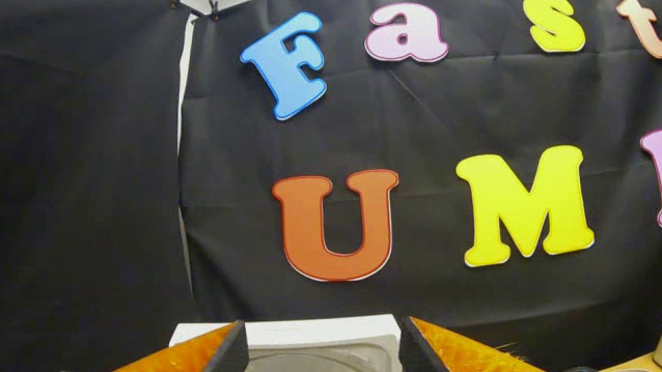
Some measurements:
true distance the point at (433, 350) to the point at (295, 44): 96.9cm
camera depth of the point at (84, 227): 63.2cm
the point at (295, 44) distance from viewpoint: 89.6cm
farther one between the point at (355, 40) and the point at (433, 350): the point at (355, 40)
